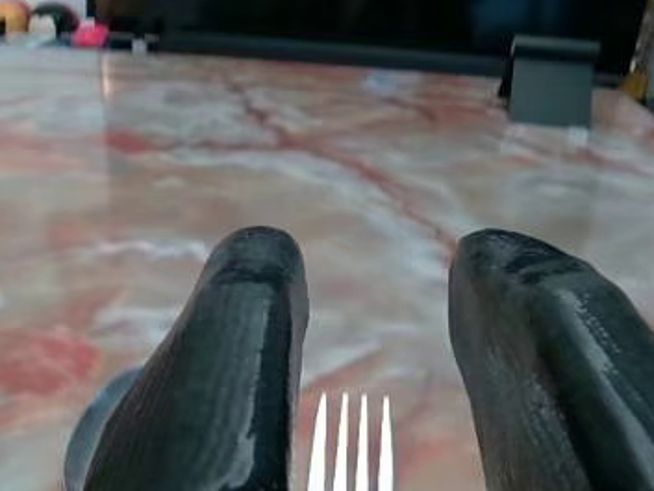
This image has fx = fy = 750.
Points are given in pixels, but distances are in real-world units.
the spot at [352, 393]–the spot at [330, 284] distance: 83 mm.
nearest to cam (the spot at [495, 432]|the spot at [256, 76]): The spot at [495, 432].
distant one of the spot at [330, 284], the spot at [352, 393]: The spot at [330, 284].
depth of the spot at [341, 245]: 363 mm.
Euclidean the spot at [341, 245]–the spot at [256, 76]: 427 mm.
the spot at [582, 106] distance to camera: 646 mm.
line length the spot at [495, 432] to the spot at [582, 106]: 611 mm.
